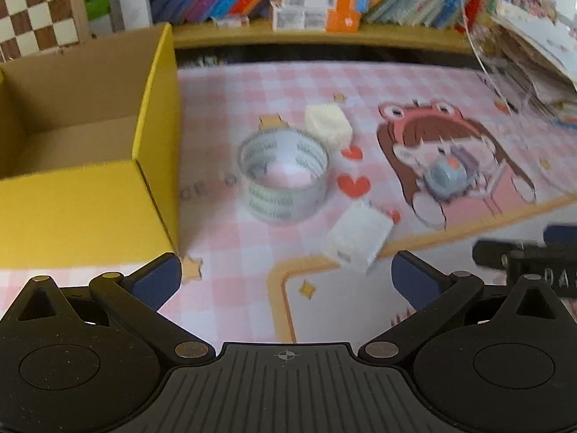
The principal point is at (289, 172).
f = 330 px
Taking the camera as the origin, where is the white plug adapter? Express it as x, y, z in centimeters along x right, y down, z forward.
(5.6, 4.8, 24.9)
Report the vector from the camera to the grey toy truck as three numbers in centimeters, with axes x right, y down, z forward.
(15.6, 0.0, 29.2)
